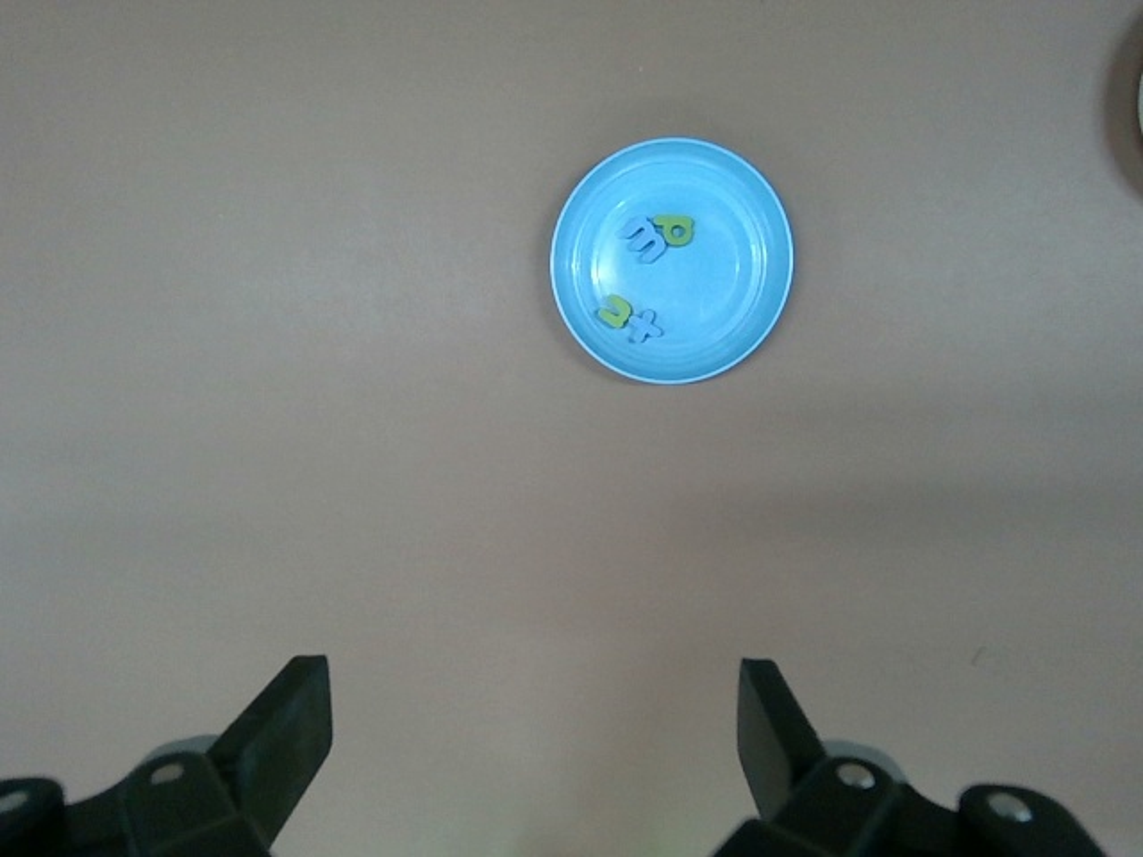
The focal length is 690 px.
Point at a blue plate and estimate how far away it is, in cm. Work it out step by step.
Pixel: (697, 281)
Opposite edges: (671, 138), (671, 382)
Apparent size = 382 − 138 = 244 px
Actual size ≈ 19.9 cm
Depth = focal length × actual size ÷ apparent size = 690 × 19.9 ÷ 244 = 56.3 cm
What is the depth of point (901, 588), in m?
0.63
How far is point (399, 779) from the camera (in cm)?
68.4
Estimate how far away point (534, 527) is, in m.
0.64
